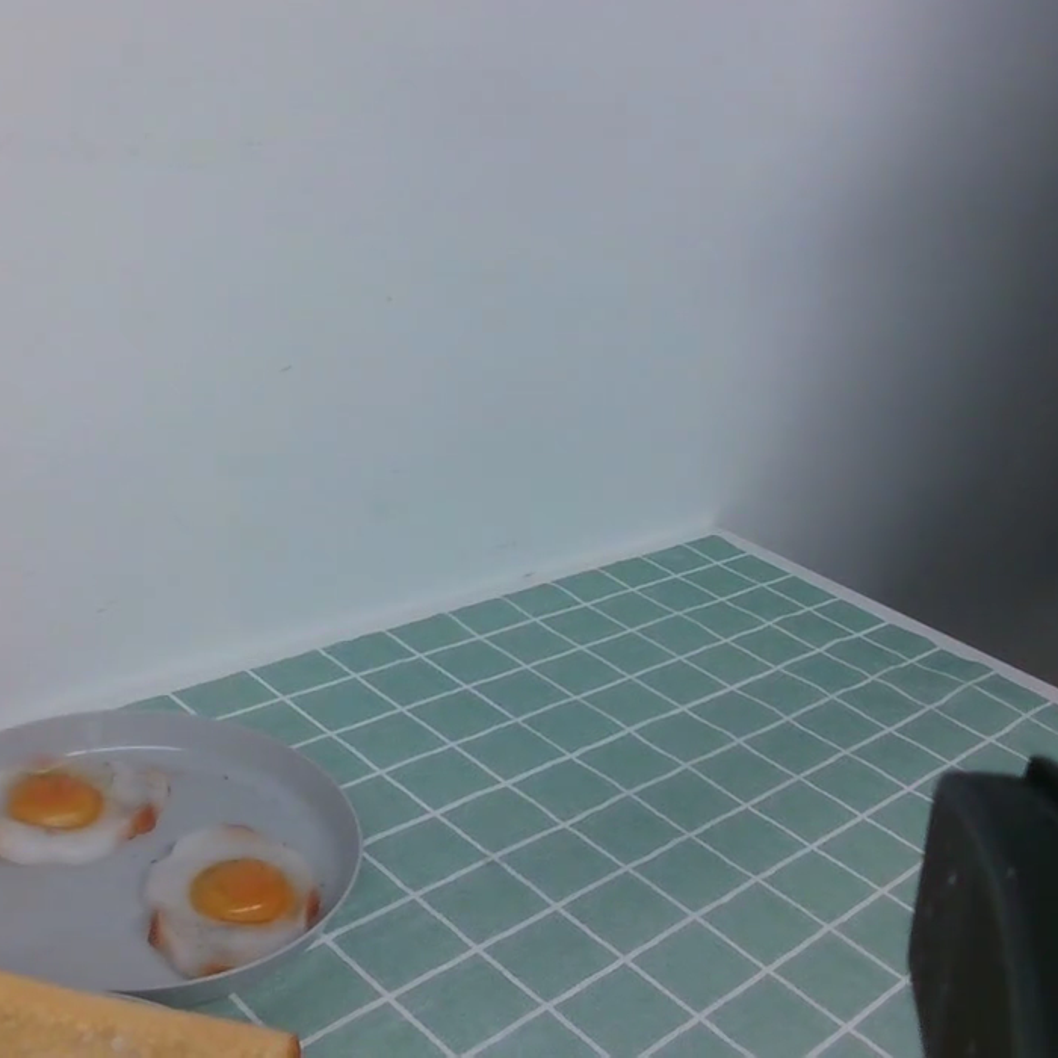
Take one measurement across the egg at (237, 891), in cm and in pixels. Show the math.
Actual size ≈ 6.8 cm
Endpoints: (152, 922), (308, 866)
Size in the image = sqrt((308 - 152)^2 + (922 - 866)^2) = 166 px
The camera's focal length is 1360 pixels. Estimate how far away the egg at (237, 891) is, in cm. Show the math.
Distance = focal length * actual size / size in the image = 1360 * 6.8 / 166 = 55.7 cm
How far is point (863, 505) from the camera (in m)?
1.15
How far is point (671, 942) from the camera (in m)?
0.58
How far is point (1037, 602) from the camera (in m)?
1.51
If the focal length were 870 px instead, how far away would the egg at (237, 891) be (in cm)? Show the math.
Distance = focal length * actual size / size in the image = 870 * 6.8 / 166 = 35.6 cm
